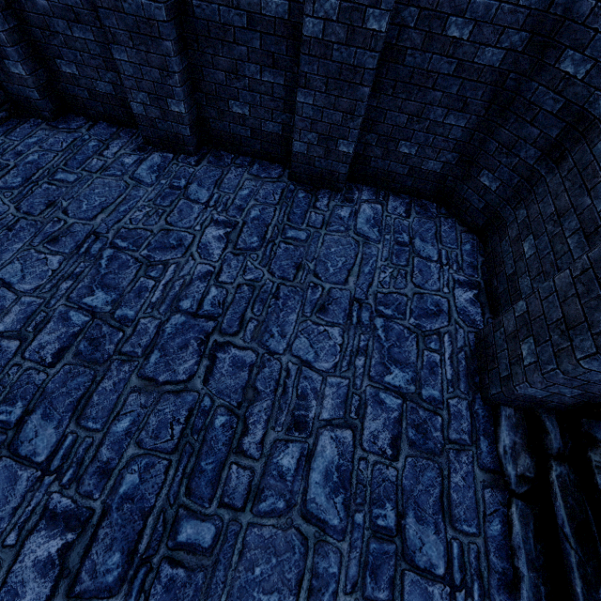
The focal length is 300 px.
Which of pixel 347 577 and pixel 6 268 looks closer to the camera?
pixel 347 577

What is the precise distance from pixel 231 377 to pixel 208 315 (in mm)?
887

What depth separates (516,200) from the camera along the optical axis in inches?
172

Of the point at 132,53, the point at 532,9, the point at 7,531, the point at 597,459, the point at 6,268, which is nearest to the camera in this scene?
the point at 7,531

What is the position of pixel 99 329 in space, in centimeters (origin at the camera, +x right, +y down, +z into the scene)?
(-240, 34, 358)

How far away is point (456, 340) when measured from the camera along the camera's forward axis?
403cm

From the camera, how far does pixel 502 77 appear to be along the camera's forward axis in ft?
12.7

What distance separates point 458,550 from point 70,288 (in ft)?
16.9

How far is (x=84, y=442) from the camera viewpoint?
9.68 ft

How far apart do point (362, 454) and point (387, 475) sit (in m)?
0.31

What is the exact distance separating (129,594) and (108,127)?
22.6 ft

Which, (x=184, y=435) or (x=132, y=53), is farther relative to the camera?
(x=132, y=53)

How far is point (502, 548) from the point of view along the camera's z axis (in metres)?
2.86

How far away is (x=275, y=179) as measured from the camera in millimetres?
5391

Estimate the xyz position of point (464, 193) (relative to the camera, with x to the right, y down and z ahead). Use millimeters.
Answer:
(2752, -1790, 5047)

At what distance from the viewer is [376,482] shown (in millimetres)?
3043

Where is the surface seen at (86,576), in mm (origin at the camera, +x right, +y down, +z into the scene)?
(-1750, 2257, 2461)

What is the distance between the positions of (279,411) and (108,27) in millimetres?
5541

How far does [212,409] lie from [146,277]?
2022mm

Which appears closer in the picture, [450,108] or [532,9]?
[532,9]

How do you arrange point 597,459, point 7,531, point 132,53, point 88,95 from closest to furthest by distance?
1. point 7,531
2. point 597,459
3. point 132,53
4. point 88,95

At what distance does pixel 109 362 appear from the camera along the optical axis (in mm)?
3387

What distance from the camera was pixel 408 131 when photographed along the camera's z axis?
15.3 ft
